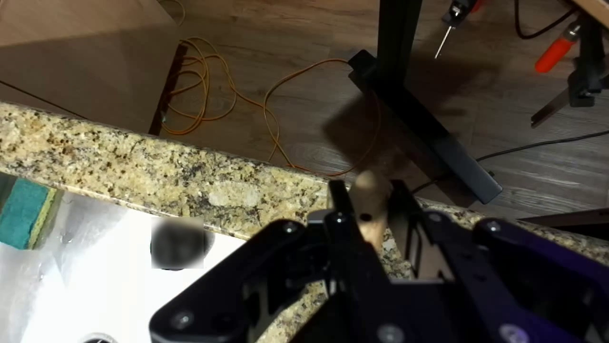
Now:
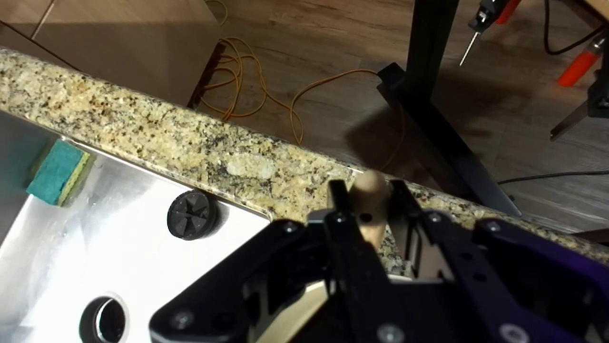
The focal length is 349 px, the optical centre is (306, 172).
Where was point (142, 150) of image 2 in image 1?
[114, 189]
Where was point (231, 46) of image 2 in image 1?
[193, 47]
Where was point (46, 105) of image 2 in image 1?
[0, 148]
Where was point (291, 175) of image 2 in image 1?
[278, 199]
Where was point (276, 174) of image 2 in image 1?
[262, 200]
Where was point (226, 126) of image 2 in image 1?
[202, 153]
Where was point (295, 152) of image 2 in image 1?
[280, 175]
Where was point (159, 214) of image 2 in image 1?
[140, 244]
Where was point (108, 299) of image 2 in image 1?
[98, 340]
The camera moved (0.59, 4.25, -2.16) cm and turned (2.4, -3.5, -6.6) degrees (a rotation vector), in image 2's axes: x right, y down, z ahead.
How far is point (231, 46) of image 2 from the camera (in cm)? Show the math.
In image 1: (193, 47)
Lens distortion: small
Corrected for the turn = (193, 47) rotated by (-2.4, 3.5, 6.6) degrees = (231, 55)
Shift in y = 55 - 46 = 9 px, too small to triangulate
Estimated depth ≈ 151.9 cm
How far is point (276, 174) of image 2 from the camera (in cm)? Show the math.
In image 1: (262, 200)
Lens distortion: small
Corrected for the turn = (262, 200) rotated by (-2.4, 3.5, 6.6) degrees = (280, 211)
Shift in y = 211 - 174 = 37 px
Pixels from centre = 211 - 172 = 39 px
Depth = (focal length * move down - pixels from centre * move ahead) / shift = (349 * 4.25 - 39 * (-2.16)) / 37 = (1483.25 - (-84.24)) / 37 = 1567.49 / 37 = 42.4 cm
